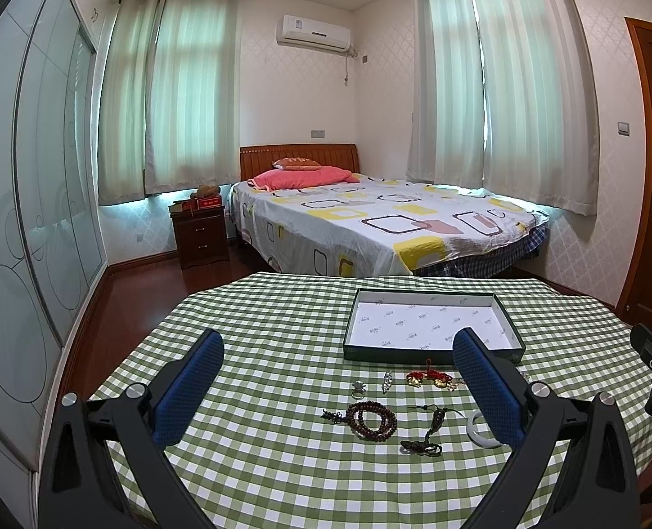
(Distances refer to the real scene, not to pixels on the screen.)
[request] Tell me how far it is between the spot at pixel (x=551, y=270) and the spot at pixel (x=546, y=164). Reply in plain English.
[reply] Measured point to point, the spot at pixel (x=551, y=270) and the spot at pixel (x=546, y=164) are 2.4 ft apart.
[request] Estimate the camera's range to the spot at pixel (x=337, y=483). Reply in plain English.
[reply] The camera sees the spot at pixel (x=337, y=483) at a depth of 0.8 ft.
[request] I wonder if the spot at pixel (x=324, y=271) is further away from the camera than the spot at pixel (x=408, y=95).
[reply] nope
